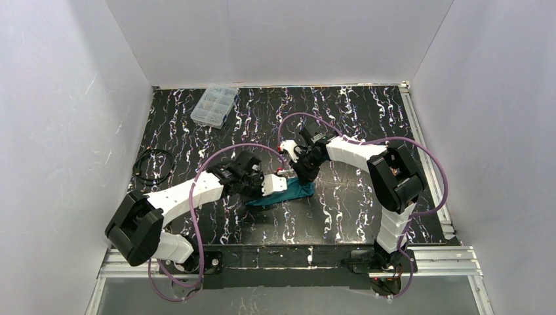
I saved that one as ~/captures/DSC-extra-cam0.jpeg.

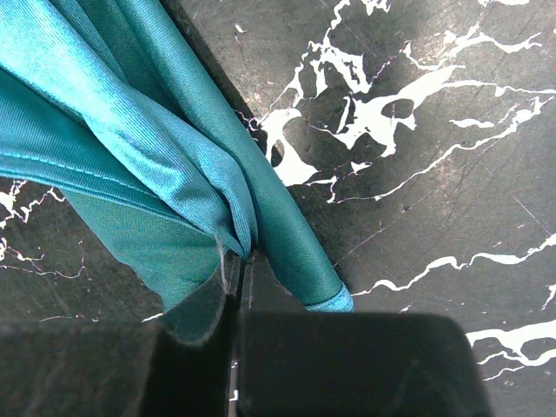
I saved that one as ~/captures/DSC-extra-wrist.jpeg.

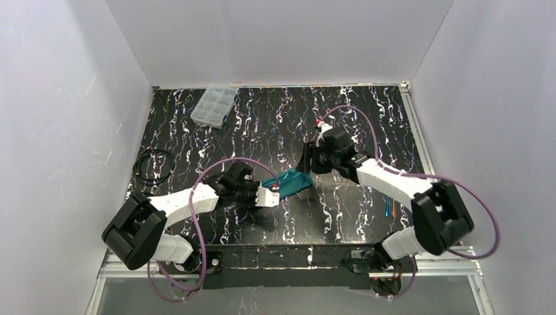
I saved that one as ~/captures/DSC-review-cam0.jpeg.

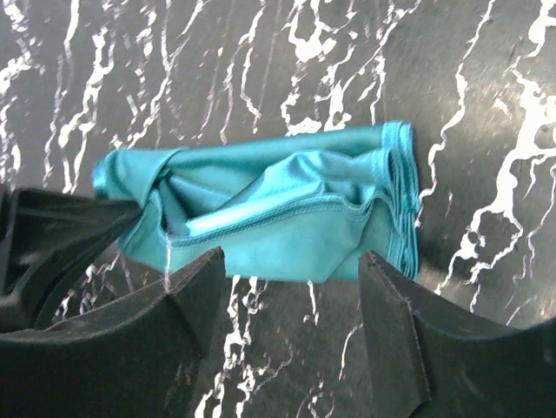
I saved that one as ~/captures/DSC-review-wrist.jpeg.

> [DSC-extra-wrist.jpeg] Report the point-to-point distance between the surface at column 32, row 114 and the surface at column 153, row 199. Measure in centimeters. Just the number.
4.9
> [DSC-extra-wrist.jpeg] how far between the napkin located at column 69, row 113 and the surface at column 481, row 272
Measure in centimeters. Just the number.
15.4
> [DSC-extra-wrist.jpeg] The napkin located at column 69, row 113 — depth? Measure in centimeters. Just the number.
12.4
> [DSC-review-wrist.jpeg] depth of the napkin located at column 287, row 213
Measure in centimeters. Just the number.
21.4
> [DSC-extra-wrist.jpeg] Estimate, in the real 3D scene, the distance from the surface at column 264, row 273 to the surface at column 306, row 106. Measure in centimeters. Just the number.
5.7
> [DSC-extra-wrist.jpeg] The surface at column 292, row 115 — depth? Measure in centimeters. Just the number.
12.9
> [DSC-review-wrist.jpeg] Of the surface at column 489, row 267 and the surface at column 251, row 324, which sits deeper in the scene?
surface at column 251, row 324
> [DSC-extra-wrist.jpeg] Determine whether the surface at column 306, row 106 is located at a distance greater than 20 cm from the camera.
no
